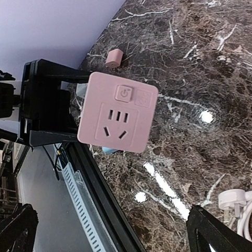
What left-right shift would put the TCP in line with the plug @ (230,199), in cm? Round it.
right: 14

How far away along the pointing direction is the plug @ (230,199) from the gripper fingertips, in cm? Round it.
5

